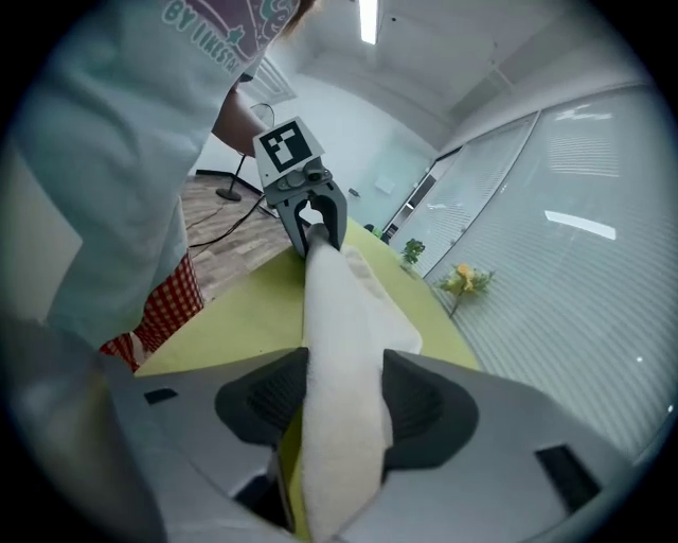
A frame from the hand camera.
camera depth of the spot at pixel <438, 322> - 0.41 metres
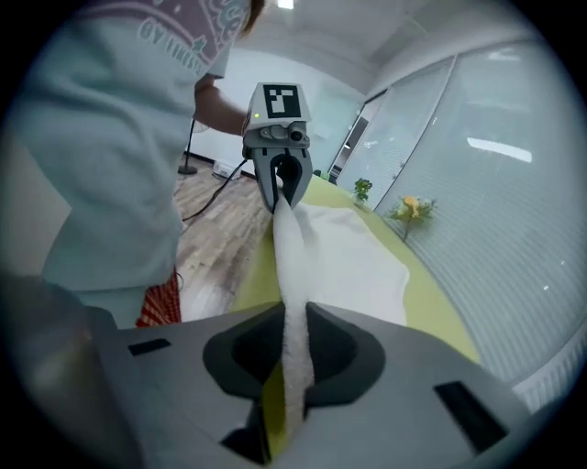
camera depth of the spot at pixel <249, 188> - 2.32 metres
